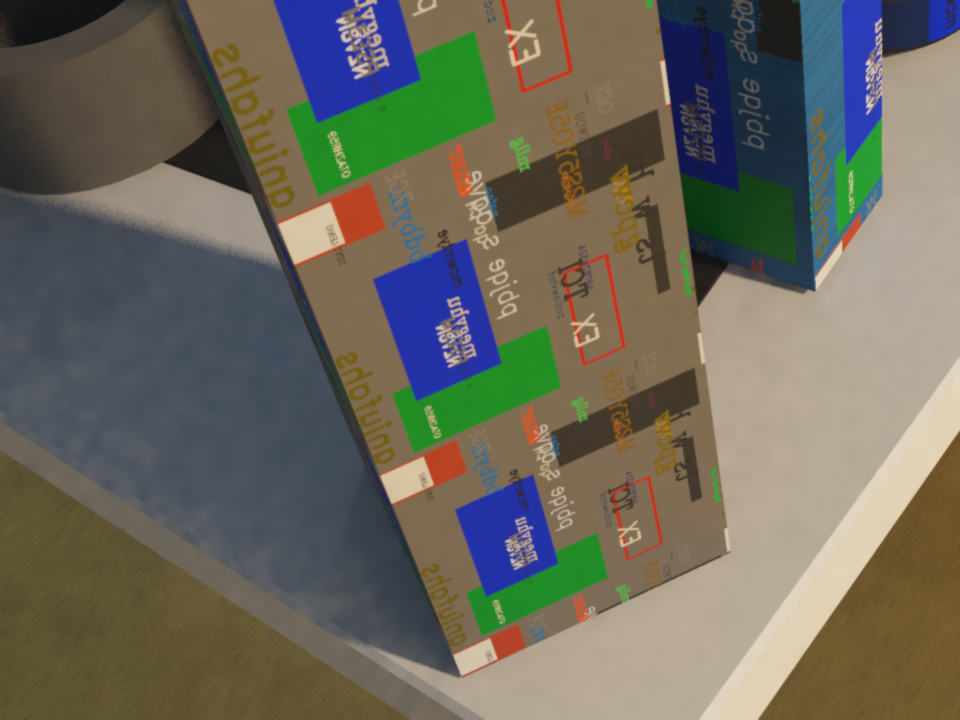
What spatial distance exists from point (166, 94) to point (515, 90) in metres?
0.262

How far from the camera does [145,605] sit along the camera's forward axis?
1.322m

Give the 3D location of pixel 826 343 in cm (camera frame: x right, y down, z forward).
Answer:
(8.9, -0.4, 40.9)

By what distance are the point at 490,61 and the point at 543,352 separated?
6.9cm

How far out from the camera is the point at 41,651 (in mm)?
1312

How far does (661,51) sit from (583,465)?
3.91 inches

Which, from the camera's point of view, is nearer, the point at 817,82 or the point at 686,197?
the point at 817,82

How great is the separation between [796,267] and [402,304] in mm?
168

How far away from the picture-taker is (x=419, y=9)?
0.237 meters

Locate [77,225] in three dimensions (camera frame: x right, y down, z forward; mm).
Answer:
(-125, -42, 496)

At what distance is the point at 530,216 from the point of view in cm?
27.5

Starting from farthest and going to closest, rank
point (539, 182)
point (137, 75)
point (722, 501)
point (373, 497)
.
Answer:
1. point (137, 75)
2. point (373, 497)
3. point (722, 501)
4. point (539, 182)

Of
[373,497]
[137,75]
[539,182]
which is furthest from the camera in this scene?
[137,75]

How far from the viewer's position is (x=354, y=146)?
0.250m

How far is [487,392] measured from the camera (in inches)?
11.88

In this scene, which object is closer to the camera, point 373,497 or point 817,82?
point 817,82

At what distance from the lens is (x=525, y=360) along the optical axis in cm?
30.0

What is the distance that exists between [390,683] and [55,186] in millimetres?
213

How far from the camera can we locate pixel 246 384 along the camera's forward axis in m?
0.438

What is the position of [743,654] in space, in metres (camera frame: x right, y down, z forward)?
(0.059, 0.066, 0.356)

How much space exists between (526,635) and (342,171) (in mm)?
148

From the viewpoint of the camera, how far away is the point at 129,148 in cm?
49.6
